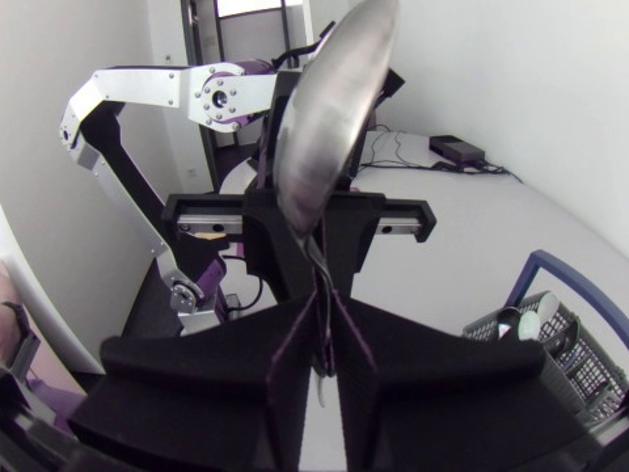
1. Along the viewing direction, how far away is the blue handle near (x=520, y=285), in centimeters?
26.1 cm
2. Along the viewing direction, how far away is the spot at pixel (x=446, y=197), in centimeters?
78.0 cm
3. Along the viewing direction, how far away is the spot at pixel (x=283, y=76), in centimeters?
13.2 cm
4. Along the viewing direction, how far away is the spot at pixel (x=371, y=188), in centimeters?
87.9 cm
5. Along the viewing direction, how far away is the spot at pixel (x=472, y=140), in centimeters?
105.1 cm
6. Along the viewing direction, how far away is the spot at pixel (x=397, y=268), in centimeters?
56.1 cm
